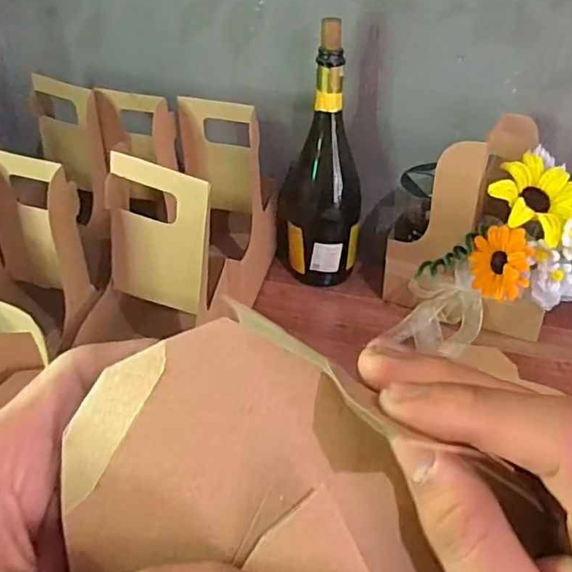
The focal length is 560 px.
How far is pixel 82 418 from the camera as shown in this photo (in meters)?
0.17

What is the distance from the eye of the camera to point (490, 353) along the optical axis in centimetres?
58.2

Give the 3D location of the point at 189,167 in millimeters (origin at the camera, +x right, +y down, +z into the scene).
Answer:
(-108, -138, 645)

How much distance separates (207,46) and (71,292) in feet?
1.20

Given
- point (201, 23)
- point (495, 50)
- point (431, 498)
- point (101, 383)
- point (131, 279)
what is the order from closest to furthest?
point (431, 498)
point (101, 383)
point (131, 279)
point (495, 50)
point (201, 23)

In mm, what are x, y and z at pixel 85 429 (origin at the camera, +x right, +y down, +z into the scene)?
(-56, 39, 174)

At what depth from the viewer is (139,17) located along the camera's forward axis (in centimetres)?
68.0

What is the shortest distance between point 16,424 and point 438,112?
0.58 metres

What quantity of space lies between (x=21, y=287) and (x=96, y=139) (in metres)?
0.19

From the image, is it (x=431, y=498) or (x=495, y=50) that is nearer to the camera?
(x=431, y=498)

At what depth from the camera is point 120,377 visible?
178mm

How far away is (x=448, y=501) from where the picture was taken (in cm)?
15.2

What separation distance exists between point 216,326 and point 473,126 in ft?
1.80

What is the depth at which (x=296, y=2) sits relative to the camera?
2.004 ft

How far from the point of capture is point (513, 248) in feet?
1.73

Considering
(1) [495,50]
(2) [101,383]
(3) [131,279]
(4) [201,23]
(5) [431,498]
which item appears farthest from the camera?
(4) [201,23]

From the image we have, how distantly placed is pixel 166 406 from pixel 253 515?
0.04 meters

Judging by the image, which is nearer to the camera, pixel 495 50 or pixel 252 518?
pixel 252 518

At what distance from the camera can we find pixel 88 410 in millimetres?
176

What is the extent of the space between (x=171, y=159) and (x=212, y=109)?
72 mm

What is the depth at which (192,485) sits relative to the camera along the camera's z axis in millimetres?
169

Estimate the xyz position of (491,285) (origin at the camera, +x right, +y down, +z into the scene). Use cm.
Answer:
(20.4, -0.3, 54.6)

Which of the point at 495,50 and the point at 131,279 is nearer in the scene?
the point at 131,279
